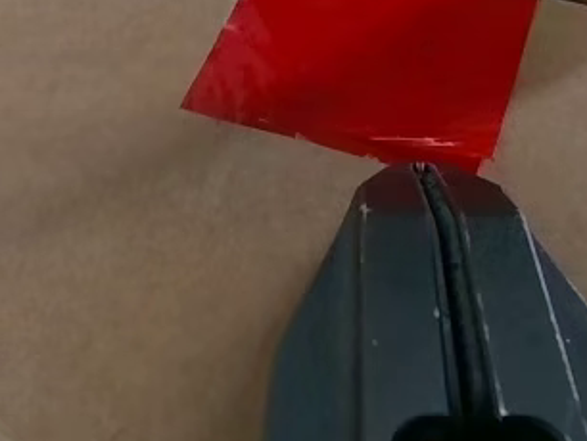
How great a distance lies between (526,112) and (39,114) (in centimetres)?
7.1

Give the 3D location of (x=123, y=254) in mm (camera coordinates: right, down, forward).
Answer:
(-22, 4, 101)

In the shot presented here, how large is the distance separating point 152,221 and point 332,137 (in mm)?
28

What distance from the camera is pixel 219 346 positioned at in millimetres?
93

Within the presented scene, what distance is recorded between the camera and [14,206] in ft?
0.35

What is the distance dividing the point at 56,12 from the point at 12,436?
0.219ft

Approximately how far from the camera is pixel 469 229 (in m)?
0.07

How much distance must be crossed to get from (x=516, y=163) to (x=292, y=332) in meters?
0.05

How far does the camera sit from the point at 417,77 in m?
0.11

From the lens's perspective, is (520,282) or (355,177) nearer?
(520,282)

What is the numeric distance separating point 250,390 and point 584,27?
0.07 metres

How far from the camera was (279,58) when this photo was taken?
4.57 inches

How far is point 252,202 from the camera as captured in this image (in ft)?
0.34

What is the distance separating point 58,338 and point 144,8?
0.182 feet

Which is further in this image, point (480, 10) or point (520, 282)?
point (480, 10)

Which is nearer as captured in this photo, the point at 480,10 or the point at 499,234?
the point at 499,234

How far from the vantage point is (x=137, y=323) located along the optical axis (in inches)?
3.76

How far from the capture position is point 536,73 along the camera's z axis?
0.11m

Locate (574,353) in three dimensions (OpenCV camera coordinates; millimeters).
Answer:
(23, 11, 61)

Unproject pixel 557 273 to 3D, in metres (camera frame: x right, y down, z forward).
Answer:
(0.025, 0.005, 0.069)

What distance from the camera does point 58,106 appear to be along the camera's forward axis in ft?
0.37
